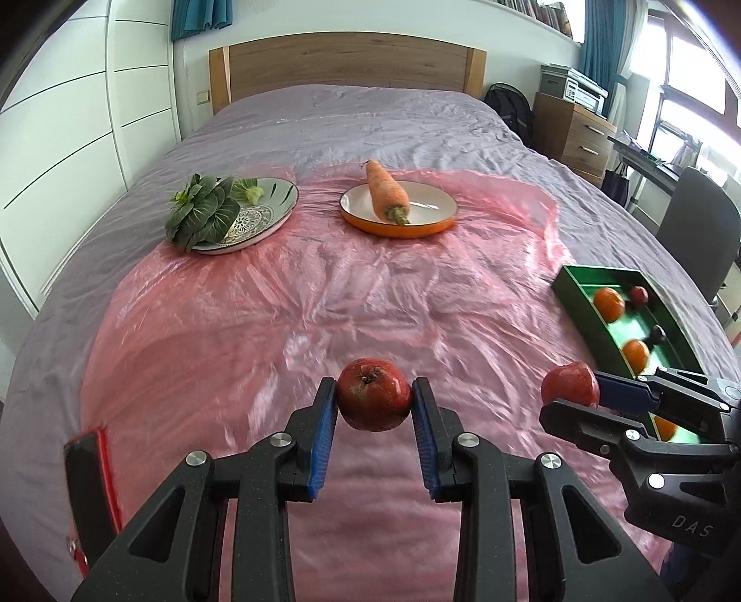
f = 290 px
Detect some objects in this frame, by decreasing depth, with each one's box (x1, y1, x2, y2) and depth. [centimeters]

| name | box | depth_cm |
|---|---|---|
| black backpack | [484, 83, 534, 148] | 120.7 |
| green leafy vegetable | [230, 178, 264, 205] | 42.0 |
| orange plate | [340, 181, 458, 238] | 38.3 |
| green patterned plate | [193, 178, 298, 255] | 37.1 |
| orange carrot | [366, 160, 410, 226] | 34.1 |
| green leafy vegetable | [165, 174, 241, 251] | 29.3 |
| orange fruit | [593, 288, 625, 323] | 24.4 |
| pink plastic sheet | [81, 164, 625, 602] | 20.9 |

